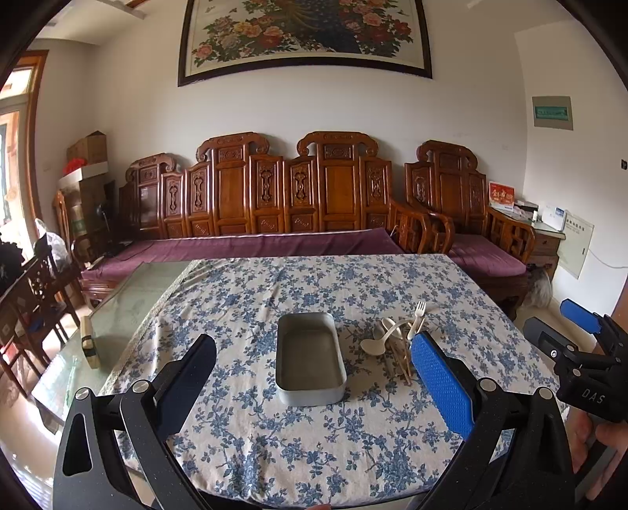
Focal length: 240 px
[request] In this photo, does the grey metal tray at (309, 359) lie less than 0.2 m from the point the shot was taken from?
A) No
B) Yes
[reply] A
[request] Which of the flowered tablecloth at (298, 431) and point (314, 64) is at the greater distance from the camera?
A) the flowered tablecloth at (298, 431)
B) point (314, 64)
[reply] B
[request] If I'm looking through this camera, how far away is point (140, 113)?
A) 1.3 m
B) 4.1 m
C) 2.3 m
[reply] A
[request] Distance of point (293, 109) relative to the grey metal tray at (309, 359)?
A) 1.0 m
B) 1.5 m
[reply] B
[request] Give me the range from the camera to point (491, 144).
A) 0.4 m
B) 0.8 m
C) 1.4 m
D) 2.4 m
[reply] C
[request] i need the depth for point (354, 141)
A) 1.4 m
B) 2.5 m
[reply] A
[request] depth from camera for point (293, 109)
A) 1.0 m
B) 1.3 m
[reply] B
